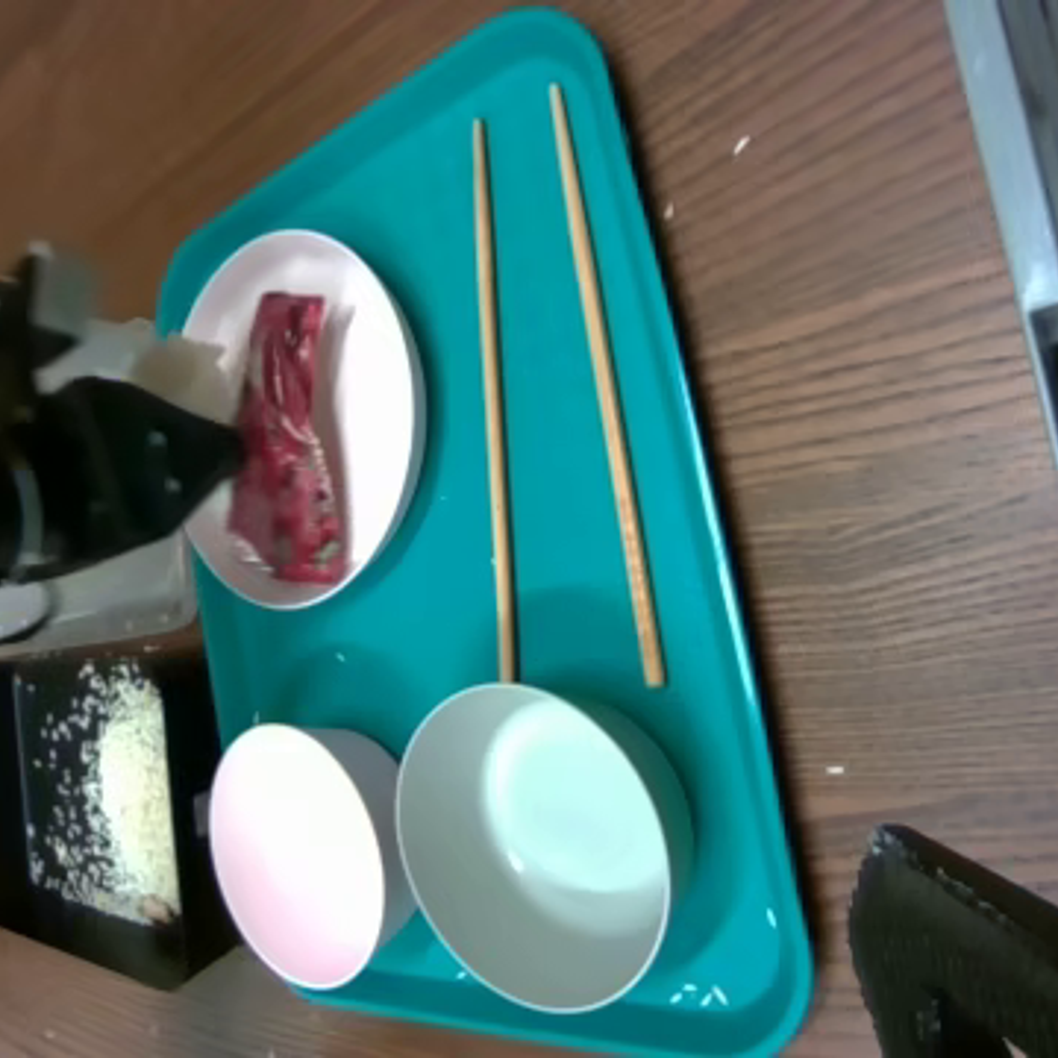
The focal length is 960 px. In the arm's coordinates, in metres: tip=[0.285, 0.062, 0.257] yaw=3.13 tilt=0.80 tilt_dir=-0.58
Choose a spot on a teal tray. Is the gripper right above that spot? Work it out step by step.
Teal tray: at (354, 662)
Where the gripper would land: (956, 615)
Offset right in the image ≈ -0.259 m
Offset up in the image ≈ -0.047 m
Image right, in the arm's axes = (cos(yaw), sin(yaw)) = (cos(3.13), sin(3.13)) = (-1.000, 0.012)
Image up, in the arm's axes = (-sin(yaw), cos(yaw)) = (-0.012, -1.000)
Move = offset right × image right + offset up × image up = -0.259 × (-1.000, 0.012) + (-0.047) × (-0.012, -1.000) = (0.260, 0.044) m
New position = tip + move = (0.285, 0.062) + (0.260, 0.044) = (0.545, 0.106) m
Distance to move = √(0.260² + 0.044²) = 0.264 m
Lined up (within 0.02 m)? 0.264 ≥ 0.02, so no
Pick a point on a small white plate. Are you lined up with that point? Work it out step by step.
Small white plate: at (295, 263)
Where the gripper would land: (956, 615)
Offset right in the image ≈ -0.287 m
Offset up in the image ≈ 0.150 m
Image right, in the arm's axes = (cos(yaw), sin(yaw)) = (cos(3.13), sin(3.13)) = (-1.000, 0.012)
Image up, in the arm's axes = (-sin(yaw), cos(yaw)) = (-0.012, -1.000)
Move = offset right × image right + offset up × image up = -0.287 × (-1.000, 0.012) + 0.150 × (-0.012, -1.000) = (0.285, -0.153) m
New position = tip + move = (0.285, 0.062) + (0.285, -0.153) = (0.570, -0.091) m
Distance to move = √(0.285² + (-0.153)²) = 0.323 m
Lined up (within 0.02 m)? 0.323 ≥ 0.02, so no
